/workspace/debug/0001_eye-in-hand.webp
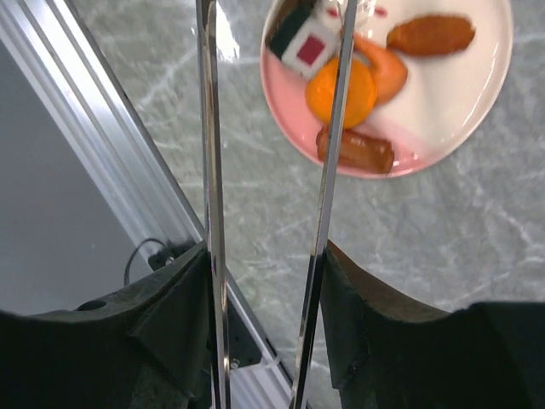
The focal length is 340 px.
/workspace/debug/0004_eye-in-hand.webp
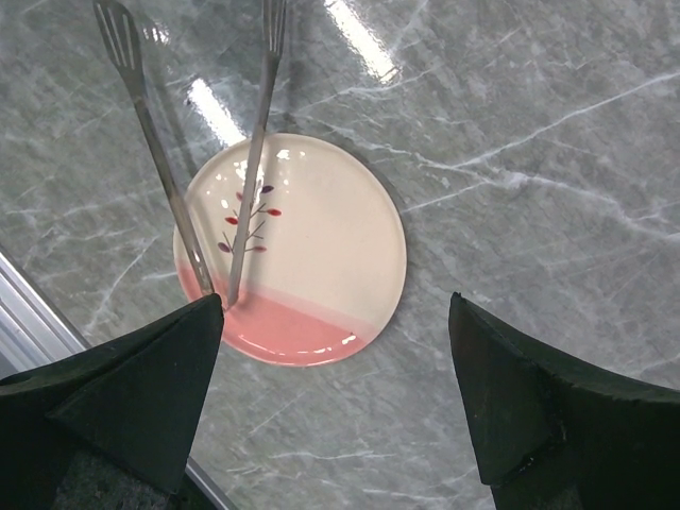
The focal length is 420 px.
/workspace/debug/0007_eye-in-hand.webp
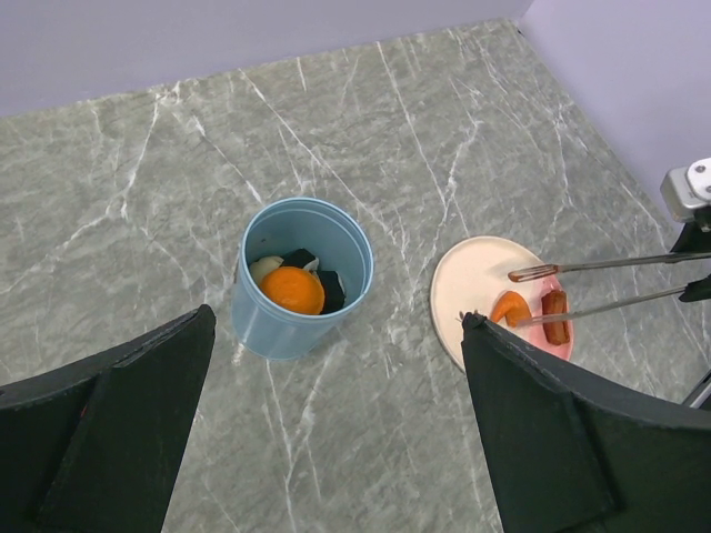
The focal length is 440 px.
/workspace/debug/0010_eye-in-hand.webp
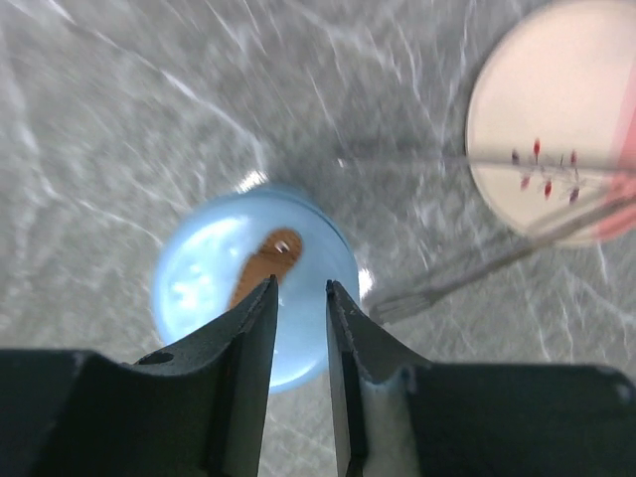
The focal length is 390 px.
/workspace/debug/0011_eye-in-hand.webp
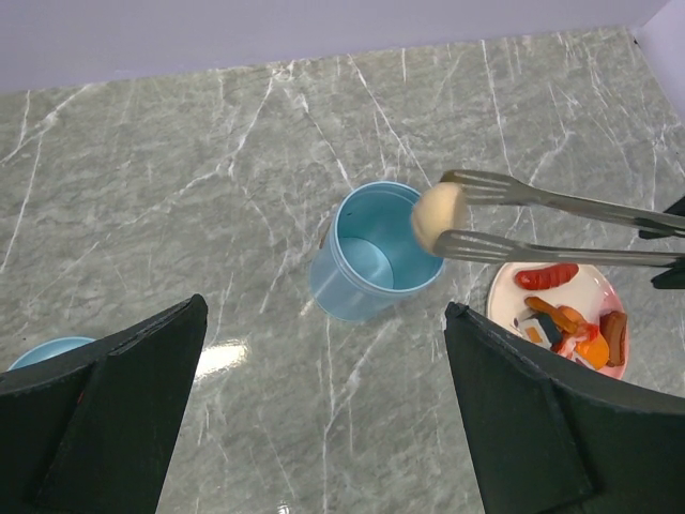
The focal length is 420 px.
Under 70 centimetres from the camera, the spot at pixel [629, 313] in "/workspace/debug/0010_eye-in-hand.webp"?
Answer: yes
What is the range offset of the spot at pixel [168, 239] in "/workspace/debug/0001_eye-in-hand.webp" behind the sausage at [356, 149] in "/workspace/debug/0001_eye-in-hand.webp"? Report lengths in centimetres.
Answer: 9.7 centimetres
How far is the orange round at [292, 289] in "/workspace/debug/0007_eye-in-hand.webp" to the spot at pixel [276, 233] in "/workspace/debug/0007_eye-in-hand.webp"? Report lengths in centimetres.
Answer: 5.9 centimetres
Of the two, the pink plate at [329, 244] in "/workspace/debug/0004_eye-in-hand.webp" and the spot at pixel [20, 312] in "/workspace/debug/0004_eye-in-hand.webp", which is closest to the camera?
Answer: the pink plate at [329, 244] in "/workspace/debug/0004_eye-in-hand.webp"
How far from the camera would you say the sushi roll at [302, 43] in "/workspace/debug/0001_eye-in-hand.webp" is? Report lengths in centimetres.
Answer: 25.8 centimetres
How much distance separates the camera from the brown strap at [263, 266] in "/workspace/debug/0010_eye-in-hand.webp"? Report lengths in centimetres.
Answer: 18.0 centimetres
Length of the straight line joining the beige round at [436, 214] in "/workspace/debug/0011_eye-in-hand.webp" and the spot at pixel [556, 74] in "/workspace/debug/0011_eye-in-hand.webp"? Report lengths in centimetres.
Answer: 57.3 centimetres
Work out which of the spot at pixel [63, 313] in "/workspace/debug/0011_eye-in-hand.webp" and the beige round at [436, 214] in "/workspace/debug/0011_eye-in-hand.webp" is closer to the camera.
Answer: the beige round at [436, 214] in "/workspace/debug/0011_eye-in-hand.webp"
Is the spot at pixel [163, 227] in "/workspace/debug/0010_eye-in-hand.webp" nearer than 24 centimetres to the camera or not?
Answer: no
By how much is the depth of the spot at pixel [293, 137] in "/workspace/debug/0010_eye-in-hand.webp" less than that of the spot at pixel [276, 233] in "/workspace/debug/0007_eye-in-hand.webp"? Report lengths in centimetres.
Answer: 6.7 centimetres
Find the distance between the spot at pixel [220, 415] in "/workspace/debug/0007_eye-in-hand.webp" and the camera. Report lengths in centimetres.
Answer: 42.1 centimetres
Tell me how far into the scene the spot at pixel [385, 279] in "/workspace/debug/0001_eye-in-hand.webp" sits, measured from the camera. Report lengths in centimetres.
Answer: 38.6 centimetres
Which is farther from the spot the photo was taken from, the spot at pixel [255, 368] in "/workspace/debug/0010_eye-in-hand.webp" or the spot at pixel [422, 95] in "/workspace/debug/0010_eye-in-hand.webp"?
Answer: the spot at pixel [422, 95] in "/workspace/debug/0010_eye-in-hand.webp"
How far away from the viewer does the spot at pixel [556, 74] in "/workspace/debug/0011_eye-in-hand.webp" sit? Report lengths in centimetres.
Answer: 70.2 centimetres
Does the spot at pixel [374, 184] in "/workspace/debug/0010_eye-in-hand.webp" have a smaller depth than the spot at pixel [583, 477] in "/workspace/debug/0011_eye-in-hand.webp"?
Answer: no
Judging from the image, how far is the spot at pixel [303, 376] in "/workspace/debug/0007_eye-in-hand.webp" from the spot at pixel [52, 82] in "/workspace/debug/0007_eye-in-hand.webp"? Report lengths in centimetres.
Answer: 42.0 centimetres
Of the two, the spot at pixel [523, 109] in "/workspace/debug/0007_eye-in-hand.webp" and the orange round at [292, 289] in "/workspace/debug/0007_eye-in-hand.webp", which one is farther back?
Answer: the spot at pixel [523, 109] in "/workspace/debug/0007_eye-in-hand.webp"
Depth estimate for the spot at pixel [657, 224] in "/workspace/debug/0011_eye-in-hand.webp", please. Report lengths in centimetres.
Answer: 32.0 centimetres
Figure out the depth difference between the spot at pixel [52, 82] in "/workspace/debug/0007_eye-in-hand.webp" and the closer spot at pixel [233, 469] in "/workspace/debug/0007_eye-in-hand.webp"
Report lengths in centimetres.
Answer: 6.2 centimetres
